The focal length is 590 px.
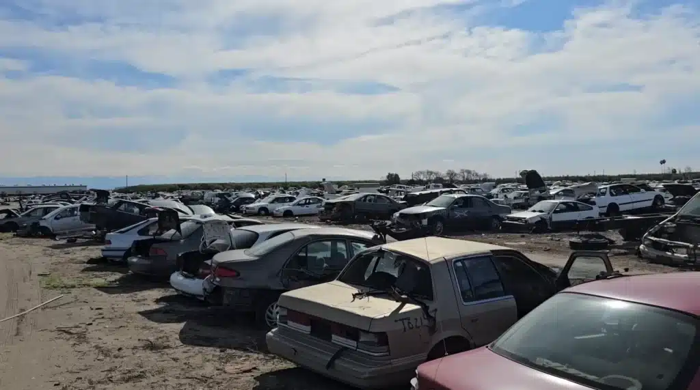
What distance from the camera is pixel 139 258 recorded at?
12.6 m

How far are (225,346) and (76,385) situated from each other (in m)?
1.95

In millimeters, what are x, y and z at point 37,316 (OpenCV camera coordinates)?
(-5193, 2020, 9797)

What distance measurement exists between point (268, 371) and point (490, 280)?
2704 mm

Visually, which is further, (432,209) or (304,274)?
(432,209)

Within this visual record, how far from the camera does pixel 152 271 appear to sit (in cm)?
1239

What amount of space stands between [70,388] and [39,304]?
17.4 feet

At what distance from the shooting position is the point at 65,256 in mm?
18625

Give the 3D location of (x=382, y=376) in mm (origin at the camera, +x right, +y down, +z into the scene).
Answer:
(289, 1617, 5246)

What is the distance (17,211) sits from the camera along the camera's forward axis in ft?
118

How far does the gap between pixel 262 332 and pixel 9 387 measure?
3.20 m

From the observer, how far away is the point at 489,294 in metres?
6.04

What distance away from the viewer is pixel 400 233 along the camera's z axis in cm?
1102

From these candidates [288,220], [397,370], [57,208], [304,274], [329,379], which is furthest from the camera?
[288,220]

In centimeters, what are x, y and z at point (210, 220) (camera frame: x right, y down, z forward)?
(-273, 51, 1159)

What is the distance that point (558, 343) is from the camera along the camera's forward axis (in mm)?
3713

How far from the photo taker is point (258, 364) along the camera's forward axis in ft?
23.0

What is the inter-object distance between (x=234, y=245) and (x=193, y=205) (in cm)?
1425

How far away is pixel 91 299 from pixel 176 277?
85.9 inches

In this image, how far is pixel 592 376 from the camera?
11.0 feet

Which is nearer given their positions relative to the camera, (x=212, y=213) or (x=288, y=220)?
(x=212, y=213)

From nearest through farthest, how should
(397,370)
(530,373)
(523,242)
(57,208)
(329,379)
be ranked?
(530,373) → (397,370) → (329,379) → (523,242) → (57,208)

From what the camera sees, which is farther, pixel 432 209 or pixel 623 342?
pixel 432 209
